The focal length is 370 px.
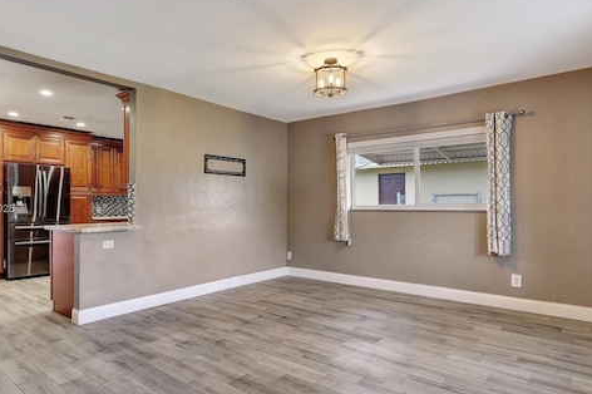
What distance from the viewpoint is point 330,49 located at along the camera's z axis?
10.3 ft

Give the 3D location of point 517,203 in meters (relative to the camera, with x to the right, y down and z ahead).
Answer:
(2.33, 0.08, 4.22)

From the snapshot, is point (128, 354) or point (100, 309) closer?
point (128, 354)

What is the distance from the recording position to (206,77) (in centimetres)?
372

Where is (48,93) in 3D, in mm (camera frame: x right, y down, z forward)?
(-2947, -1230, 4115)

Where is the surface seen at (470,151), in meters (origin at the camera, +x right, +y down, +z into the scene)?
(2.03, -0.53, 4.62)

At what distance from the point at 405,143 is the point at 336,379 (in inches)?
131

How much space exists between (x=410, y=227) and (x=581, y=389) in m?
2.57

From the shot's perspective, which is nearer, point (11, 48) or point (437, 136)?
point (11, 48)

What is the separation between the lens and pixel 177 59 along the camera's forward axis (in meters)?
3.24

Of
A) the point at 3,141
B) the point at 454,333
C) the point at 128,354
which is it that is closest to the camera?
the point at 128,354

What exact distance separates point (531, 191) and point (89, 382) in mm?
4405

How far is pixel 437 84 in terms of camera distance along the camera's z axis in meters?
4.23

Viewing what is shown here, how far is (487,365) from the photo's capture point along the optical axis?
2.71 meters

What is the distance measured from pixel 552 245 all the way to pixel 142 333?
410cm

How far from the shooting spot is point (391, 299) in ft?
14.7

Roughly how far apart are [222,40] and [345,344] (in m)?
2.62

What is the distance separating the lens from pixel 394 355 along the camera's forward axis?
110 inches

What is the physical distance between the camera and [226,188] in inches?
193

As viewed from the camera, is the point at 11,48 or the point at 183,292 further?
the point at 183,292

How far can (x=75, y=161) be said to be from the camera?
240 inches

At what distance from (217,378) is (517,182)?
3.67 m

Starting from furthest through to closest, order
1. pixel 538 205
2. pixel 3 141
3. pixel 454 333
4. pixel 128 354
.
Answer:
pixel 3 141
pixel 538 205
pixel 454 333
pixel 128 354
